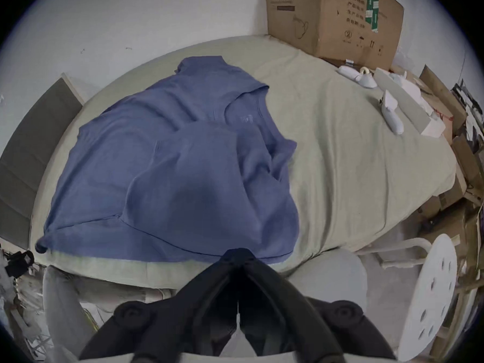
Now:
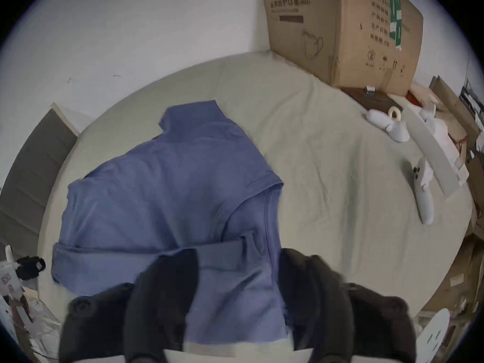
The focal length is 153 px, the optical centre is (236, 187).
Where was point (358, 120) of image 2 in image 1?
[330, 72]
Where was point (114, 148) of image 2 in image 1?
[128, 94]
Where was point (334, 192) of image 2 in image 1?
[306, 97]
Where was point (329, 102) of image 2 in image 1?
[308, 62]
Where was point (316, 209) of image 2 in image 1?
[292, 102]
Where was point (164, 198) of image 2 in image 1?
[179, 98]
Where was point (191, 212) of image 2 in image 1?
[200, 101]
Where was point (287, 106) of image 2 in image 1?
[274, 61]
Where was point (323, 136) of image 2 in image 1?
[299, 75]
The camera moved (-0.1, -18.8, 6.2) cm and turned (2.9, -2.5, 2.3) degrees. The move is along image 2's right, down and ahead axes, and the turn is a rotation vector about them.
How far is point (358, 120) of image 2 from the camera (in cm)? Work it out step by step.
In image 1: (330, 72)
Lens distortion: too large to triangulate
Estimated depth: about 27.1 cm
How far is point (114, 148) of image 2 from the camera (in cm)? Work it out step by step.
In image 1: (128, 94)
Lens distortion: too large to triangulate
Estimated depth: about 39.1 cm
